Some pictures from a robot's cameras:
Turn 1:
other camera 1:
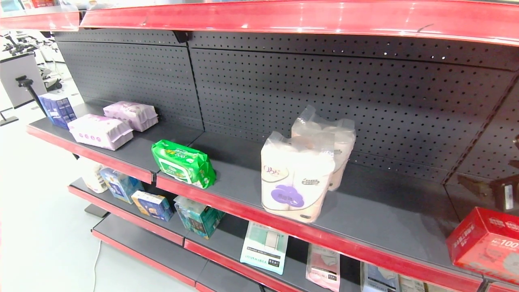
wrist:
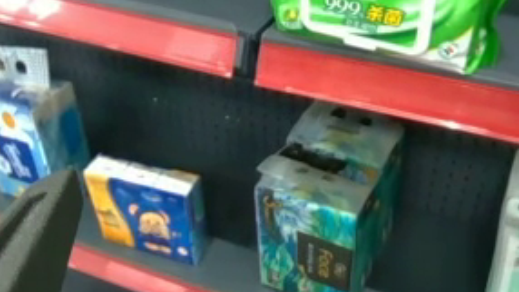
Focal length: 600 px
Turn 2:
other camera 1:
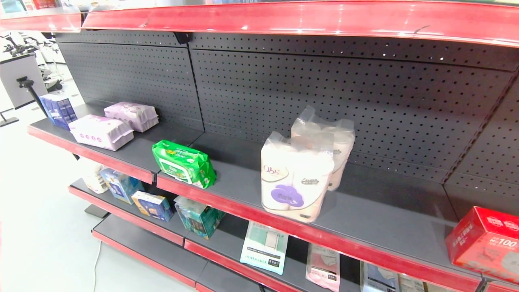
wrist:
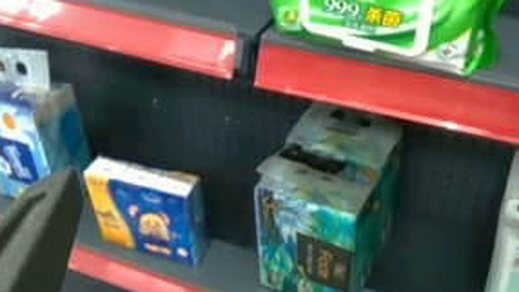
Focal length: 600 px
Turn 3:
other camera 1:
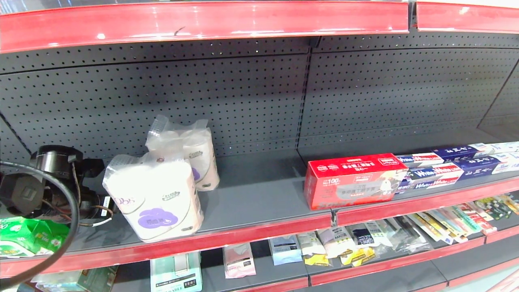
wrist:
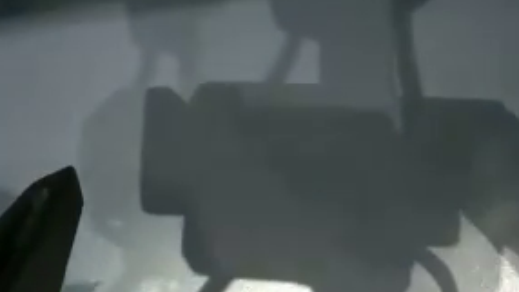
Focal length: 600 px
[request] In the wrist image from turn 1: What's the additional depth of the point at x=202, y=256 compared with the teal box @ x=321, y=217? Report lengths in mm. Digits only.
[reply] 154
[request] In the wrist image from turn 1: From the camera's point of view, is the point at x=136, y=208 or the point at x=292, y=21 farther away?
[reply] point at x=136, y=208
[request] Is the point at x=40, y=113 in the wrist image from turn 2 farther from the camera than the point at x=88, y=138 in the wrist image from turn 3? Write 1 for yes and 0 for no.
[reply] 1
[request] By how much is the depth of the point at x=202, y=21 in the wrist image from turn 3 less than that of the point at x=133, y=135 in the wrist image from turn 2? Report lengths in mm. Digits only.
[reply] 841
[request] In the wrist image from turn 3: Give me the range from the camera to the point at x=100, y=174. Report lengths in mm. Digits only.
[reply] 185
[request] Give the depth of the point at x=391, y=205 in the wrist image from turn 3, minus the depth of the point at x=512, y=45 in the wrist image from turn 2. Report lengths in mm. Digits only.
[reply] -361
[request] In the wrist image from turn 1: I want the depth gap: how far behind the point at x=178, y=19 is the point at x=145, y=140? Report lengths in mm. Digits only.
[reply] 445
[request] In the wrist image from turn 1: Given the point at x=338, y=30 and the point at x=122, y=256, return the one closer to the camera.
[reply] point at x=338, y=30
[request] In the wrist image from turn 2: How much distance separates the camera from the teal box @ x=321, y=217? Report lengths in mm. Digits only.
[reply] 678
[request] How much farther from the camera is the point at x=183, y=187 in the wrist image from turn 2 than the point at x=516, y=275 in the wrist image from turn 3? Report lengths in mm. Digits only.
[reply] 590
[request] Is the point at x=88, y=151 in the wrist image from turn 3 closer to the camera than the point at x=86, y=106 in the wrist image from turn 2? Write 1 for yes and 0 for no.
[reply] 1
